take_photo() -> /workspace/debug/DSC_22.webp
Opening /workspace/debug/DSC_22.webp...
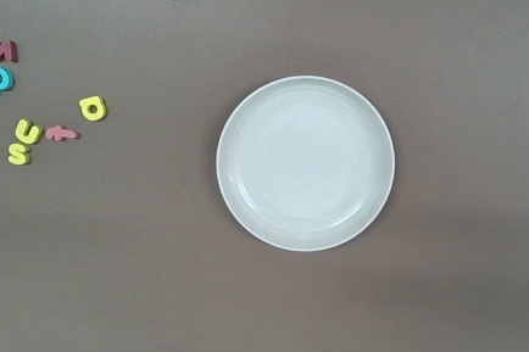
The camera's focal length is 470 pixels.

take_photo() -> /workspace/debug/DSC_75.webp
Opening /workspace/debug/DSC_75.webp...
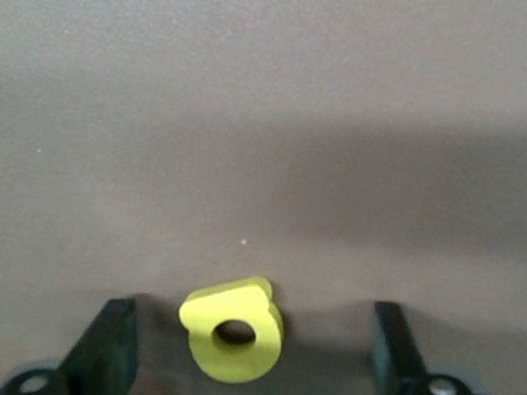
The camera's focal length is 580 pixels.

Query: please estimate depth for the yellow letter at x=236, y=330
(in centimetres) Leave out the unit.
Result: 15.5
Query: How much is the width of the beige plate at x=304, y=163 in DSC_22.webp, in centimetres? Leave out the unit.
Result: 20.0
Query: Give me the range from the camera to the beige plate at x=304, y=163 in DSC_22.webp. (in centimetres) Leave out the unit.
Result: 54.4
